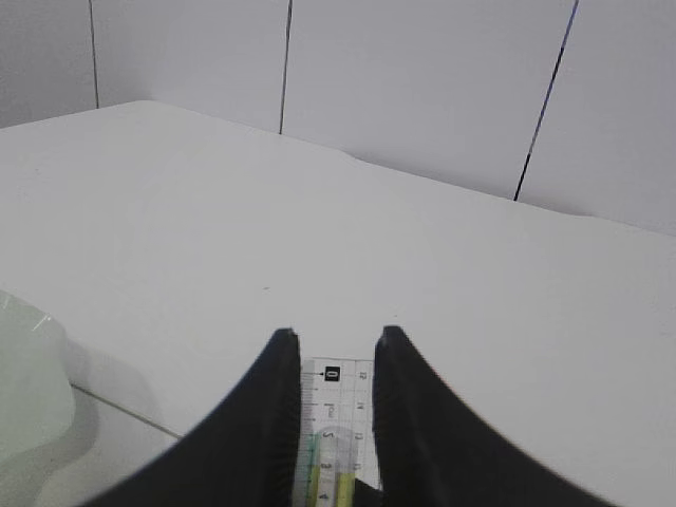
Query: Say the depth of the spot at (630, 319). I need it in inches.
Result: Approximately 20 inches.
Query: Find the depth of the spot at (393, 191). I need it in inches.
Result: Maybe 29 inches.
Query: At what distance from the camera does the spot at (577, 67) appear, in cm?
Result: The depth is 69 centimetres.
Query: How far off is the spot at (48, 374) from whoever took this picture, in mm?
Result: Maybe 278 millimetres.
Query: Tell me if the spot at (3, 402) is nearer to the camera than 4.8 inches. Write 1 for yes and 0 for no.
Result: 0
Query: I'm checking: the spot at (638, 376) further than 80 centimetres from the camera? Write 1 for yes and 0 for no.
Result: 0
